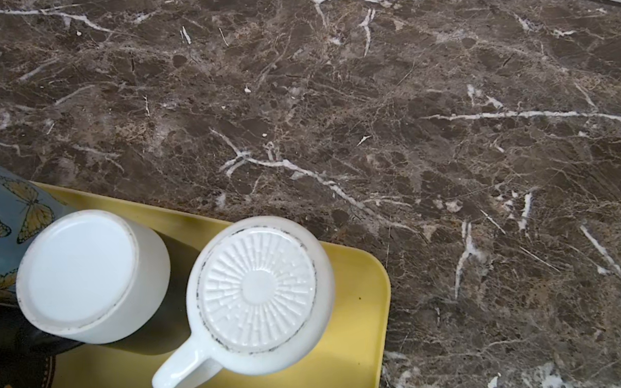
est. distance pixel x=226, y=41 to pixel x=442, y=221 (cm)	30.5
shallower of pixel x=442, y=221 and pixel x=204, y=116	pixel x=442, y=221
pixel x=385, y=33 camera distance (cm)	41.1
pixel x=65, y=301/pixel x=523, y=342 closer to camera	pixel x=65, y=301
distance pixel x=204, y=116 to pixel x=523, y=342 (cm)	36.5
pixel x=470, y=383 range from camera (cm)	26.1
